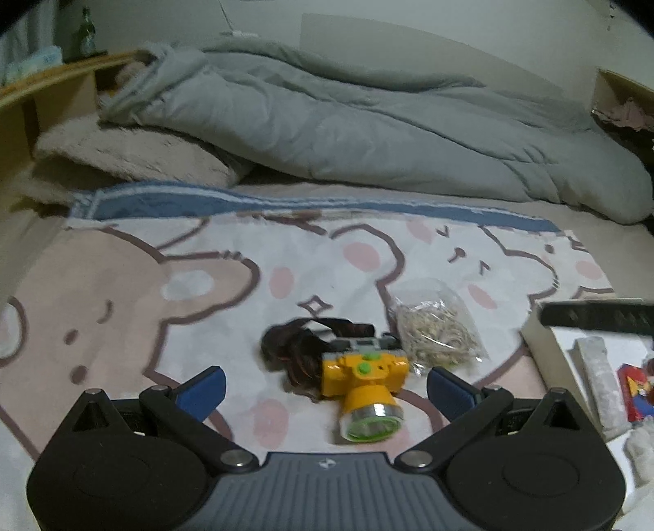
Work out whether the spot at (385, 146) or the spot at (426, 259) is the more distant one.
The spot at (385, 146) is farther.
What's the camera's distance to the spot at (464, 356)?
Looks like 27.9 centimetres.
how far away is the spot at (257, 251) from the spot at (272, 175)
Just about 30.5 centimetres.
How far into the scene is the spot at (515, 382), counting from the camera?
The camera is 27.6 centimetres from the spot at (515, 382).
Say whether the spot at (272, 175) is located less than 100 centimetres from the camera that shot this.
yes
